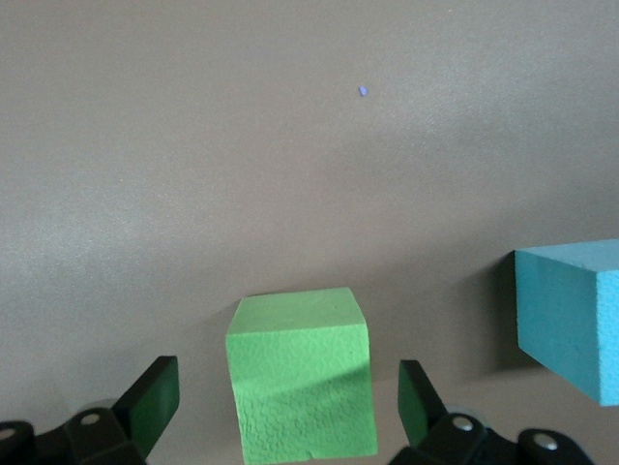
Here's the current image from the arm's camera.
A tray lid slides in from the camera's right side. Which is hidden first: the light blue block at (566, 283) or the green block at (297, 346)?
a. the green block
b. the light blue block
b
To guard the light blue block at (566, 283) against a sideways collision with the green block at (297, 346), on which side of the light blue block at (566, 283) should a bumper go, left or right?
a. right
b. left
b
